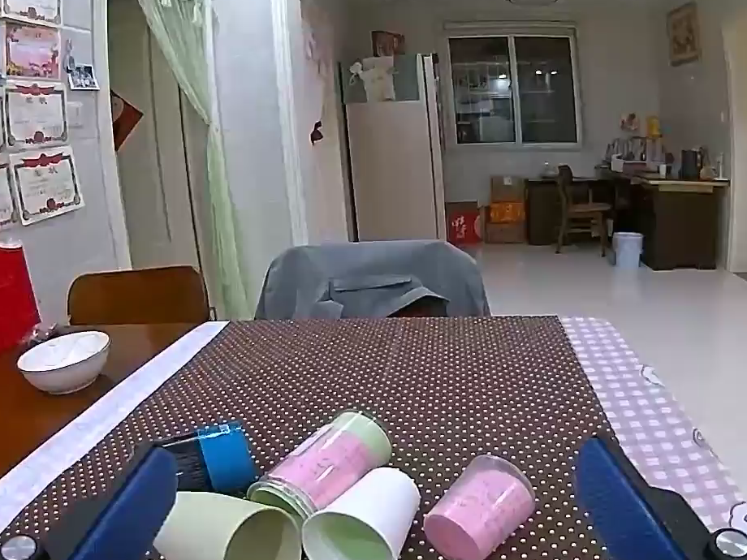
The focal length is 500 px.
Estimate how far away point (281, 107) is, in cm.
236.3
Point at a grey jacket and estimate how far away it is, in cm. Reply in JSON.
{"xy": [334, 281], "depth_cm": 114.0}
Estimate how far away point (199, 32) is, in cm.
208.3
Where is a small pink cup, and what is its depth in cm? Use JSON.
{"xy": [492, 497], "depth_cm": 33.8}
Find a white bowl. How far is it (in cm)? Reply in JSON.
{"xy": [54, 372], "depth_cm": 63.8}
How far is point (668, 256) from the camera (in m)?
3.490
